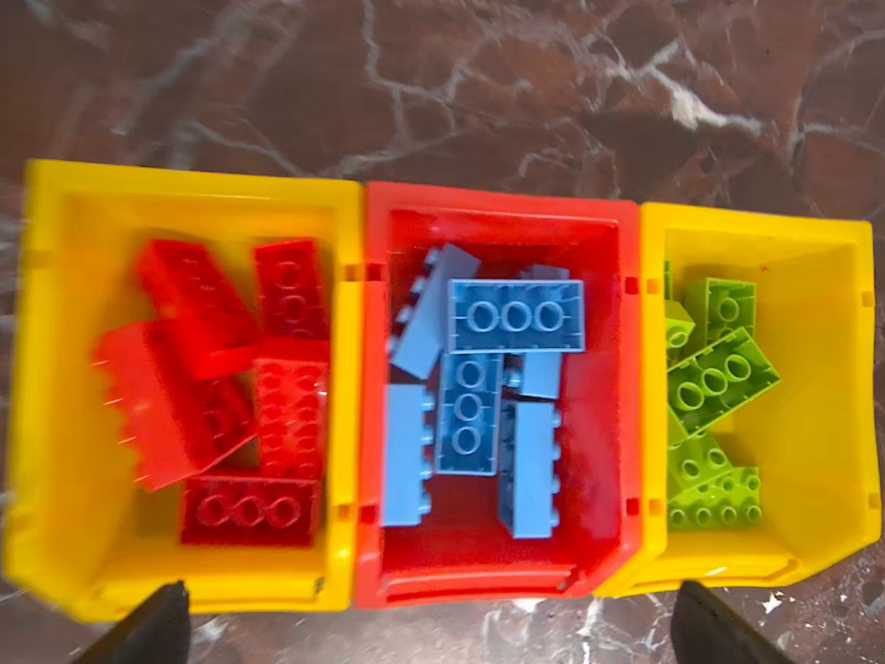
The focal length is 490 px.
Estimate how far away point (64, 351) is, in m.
0.184
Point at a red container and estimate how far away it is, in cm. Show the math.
Location: (454, 559)
Edges: (496, 598), (508, 195)
Span in pixels = √((508 − 496)² + (598 − 195)²) = 403 px
Actual span ≈ 18.2 cm
Distance = focal length × actual span ÷ span in pixels = 490 × 18.2 ÷ 403 = 22.1 cm
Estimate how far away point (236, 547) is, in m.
0.233
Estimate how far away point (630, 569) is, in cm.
22.5
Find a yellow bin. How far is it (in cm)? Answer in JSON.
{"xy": [90, 546], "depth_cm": 20.7}
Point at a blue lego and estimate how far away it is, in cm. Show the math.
Location: (414, 350)
Edges: (401, 369), (461, 249)
Span in pixels = √((461 − 401)² + (369 − 249)²) = 134 px
Actual span ≈ 6.4 cm
Distance = focal length × actual span ÷ span in pixels = 490 × 6.4 ÷ 134 = 23.4 cm
